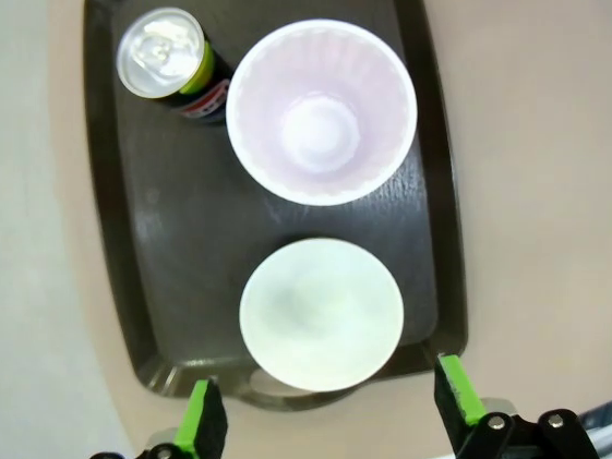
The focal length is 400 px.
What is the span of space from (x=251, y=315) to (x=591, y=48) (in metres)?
0.438

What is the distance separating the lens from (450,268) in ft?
1.052

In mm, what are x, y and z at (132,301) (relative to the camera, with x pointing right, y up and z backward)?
(-153, -64, -323)

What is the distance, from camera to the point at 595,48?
1.040 ft

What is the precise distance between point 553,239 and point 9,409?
66.1 centimetres

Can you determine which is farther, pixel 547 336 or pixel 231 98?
pixel 547 336

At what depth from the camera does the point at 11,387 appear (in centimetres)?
35.6

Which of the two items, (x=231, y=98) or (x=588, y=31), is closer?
(x=231, y=98)

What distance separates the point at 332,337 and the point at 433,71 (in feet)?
0.753

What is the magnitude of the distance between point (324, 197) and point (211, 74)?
96 mm

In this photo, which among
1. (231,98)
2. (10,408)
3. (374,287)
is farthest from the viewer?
(10,408)

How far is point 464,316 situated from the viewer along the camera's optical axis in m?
0.314

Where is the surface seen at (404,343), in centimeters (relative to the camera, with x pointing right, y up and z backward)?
(8.9, -10.3, -34.0)

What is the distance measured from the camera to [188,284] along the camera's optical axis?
0.324 m

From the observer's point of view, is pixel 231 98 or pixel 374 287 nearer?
pixel 231 98

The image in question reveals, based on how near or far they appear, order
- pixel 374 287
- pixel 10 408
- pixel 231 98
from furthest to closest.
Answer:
pixel 10 408 → pixel 374 287 → pixel 231 98

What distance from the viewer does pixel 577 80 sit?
321 mm

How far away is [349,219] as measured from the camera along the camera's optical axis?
0.322 m

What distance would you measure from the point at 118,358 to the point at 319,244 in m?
0.221

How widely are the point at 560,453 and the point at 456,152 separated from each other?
11.34 inches

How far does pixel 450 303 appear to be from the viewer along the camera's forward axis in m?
0.324

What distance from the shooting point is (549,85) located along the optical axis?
12.57 inches

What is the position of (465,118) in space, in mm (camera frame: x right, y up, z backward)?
(139, 97, -318)
